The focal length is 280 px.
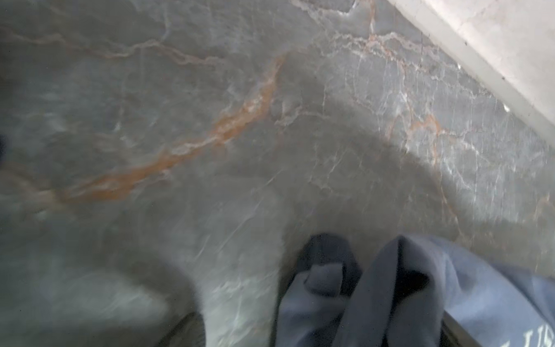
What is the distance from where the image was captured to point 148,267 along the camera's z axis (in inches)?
3.75

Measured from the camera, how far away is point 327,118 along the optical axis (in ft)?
0.393

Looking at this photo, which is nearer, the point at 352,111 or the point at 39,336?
the point at 39,336

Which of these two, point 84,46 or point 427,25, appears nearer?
point 84,46

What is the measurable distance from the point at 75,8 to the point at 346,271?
0.407ft

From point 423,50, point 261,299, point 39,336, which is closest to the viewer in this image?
point 39,336

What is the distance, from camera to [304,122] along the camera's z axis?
115 millimetres

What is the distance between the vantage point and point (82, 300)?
0.292ft

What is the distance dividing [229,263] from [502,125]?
203mm

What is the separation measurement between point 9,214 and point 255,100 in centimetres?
7.4

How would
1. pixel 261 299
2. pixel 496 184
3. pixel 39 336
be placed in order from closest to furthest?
pixel 39 336 → pixel 261 299 → pixel 496 184

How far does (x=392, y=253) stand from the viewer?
88 millimetres

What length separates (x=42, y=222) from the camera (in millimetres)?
85

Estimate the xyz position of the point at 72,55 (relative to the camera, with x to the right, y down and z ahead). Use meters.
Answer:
(-0.056, -0.031, 0.086)

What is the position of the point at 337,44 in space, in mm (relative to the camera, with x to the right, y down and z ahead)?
(27, -53, 120)

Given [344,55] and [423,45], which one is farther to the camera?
[423,45]

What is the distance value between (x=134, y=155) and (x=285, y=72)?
60 mm

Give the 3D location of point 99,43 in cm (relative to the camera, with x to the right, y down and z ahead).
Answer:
(-5.0, -3.5, 8.8)

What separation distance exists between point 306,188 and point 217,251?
0.041 meters

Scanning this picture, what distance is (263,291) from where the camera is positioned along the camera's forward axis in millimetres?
111

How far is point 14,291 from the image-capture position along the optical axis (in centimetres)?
8.3

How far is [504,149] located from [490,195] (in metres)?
0.034

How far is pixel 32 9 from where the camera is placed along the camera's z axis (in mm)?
83
